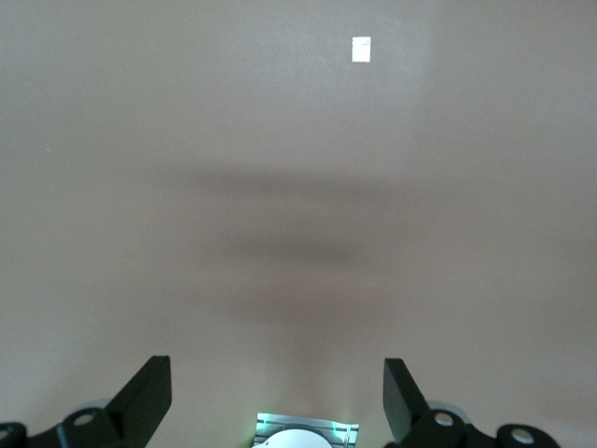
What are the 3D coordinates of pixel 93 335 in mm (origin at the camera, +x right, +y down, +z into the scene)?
(-369, 191, 637)

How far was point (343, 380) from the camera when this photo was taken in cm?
64.8

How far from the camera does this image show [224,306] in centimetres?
60.8

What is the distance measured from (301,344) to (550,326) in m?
0.417

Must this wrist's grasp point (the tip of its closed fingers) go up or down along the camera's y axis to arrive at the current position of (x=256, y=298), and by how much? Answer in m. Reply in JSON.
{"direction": "down", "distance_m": 0.054}

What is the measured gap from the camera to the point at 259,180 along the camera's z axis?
1.756ft

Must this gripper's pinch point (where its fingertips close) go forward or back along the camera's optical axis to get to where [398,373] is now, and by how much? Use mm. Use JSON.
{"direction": "back", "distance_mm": 32}

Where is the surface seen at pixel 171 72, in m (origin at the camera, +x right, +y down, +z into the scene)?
(-0.177, -0.212, 0.489)

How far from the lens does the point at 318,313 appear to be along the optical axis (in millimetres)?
604

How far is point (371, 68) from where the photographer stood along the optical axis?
47.9cm

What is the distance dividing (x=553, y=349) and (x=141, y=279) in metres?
0.706

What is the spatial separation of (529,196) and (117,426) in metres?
0.582

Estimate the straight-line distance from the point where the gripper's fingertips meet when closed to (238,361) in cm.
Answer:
52.1

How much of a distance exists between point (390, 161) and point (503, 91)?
0.173 m

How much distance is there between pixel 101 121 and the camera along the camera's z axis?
515 mm

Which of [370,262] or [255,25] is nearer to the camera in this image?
[255,25]

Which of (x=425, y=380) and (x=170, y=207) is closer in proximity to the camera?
(x=170, y=207)

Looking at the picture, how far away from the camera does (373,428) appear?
0.685m

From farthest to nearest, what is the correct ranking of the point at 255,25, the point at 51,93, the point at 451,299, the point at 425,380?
the point at 425,380 → the point at 451,299 → the point at 51,93 → the point at 255,25

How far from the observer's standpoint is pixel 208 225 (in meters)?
0.561

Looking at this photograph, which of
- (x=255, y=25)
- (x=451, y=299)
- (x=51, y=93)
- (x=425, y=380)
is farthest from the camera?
(x=425, y=380)

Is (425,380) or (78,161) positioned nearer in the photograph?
(78,161)

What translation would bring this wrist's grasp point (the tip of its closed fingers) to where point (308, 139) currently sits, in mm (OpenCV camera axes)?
(20, -188, 349)

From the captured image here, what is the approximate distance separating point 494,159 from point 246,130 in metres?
0.355

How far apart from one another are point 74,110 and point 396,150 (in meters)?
0.463

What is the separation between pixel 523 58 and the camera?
46.8 cm

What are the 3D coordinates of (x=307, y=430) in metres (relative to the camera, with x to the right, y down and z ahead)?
(0.011, 0.391, 0.693)
